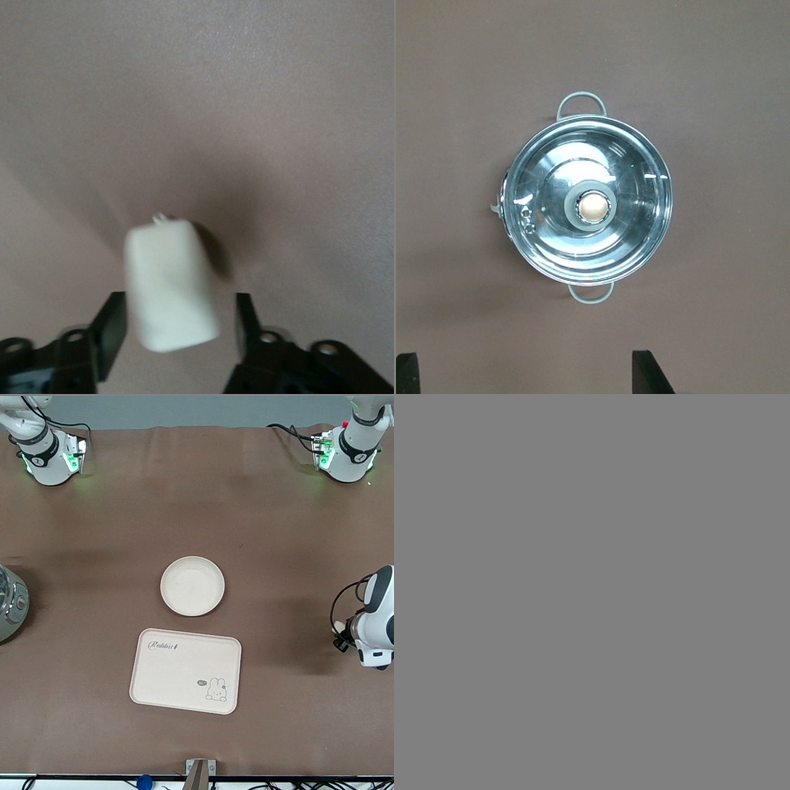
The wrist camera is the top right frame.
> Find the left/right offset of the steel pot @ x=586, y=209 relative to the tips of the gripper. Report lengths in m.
right by 0.061
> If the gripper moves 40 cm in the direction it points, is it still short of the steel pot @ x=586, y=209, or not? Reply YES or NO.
NO.
